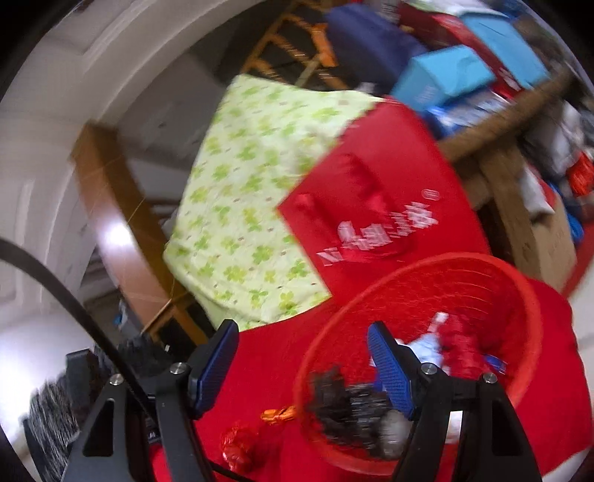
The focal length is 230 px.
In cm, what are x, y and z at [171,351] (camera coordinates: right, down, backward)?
(-79.2, 55.2, -114.6)

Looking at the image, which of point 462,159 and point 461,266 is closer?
point 461,266

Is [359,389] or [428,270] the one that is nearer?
[359,389]

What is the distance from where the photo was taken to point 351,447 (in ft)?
0.404

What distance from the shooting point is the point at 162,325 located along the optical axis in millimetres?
1193

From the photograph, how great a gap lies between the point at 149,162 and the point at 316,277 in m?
2.807

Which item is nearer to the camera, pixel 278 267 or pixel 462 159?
pixel 462 159

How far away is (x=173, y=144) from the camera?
2.602m

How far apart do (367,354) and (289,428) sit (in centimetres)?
20.8

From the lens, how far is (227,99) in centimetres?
114.8

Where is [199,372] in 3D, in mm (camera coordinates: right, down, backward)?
(-39, 43, -74)

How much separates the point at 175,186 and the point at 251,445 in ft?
13.027

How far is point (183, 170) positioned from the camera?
3053mm

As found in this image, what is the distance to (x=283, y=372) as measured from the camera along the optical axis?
55.5 cm

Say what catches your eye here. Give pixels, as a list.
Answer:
- red trash basket (520,297)

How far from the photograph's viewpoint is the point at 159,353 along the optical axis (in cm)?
104.5

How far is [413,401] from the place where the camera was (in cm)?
6.4

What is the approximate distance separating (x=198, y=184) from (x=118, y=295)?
4073mm
